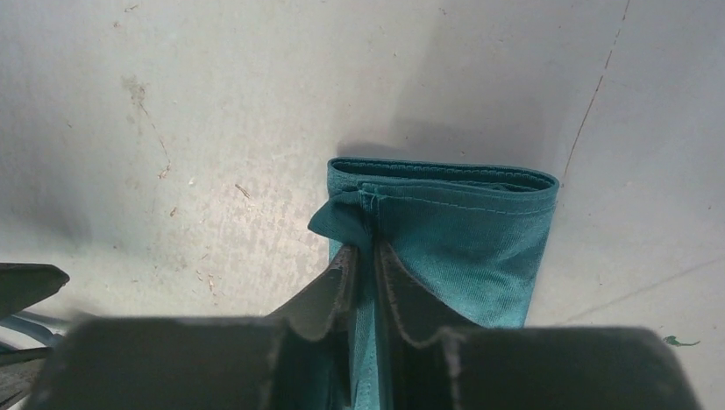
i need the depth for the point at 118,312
20.2 cm
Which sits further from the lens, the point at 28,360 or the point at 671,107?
The point at 28,360
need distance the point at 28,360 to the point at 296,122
13.5 cm
